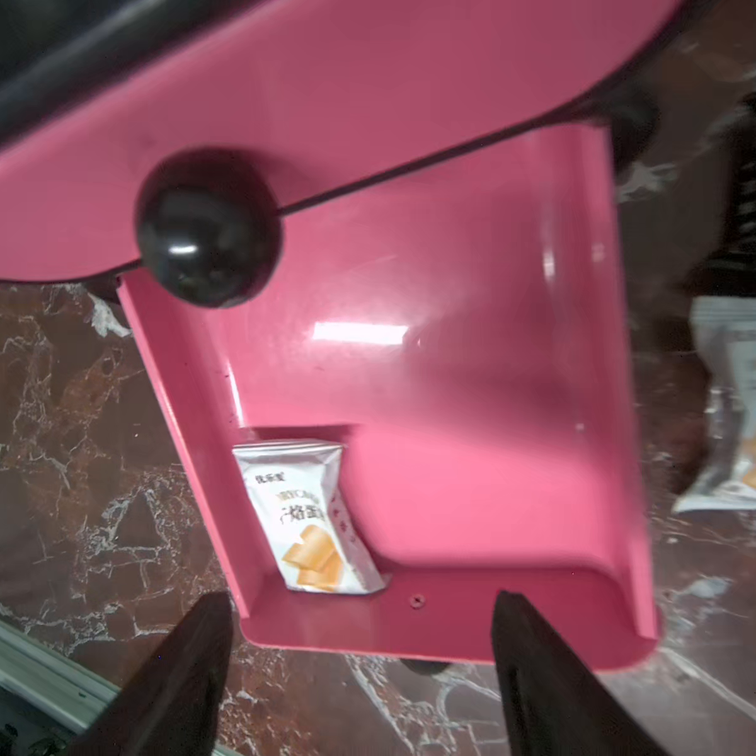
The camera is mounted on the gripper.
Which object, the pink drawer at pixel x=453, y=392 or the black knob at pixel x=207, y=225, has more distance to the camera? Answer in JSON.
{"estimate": "pink drawer"}
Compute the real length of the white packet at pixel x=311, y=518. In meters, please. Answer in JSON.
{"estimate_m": 0.071}
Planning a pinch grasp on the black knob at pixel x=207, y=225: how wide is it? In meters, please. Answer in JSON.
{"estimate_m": 0.028}
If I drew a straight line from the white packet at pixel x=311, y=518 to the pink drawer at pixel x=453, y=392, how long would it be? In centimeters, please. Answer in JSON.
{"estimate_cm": 8.1}
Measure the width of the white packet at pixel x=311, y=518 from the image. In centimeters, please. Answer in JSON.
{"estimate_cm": 3.9}
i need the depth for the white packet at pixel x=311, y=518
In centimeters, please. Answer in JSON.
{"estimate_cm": 18.9}
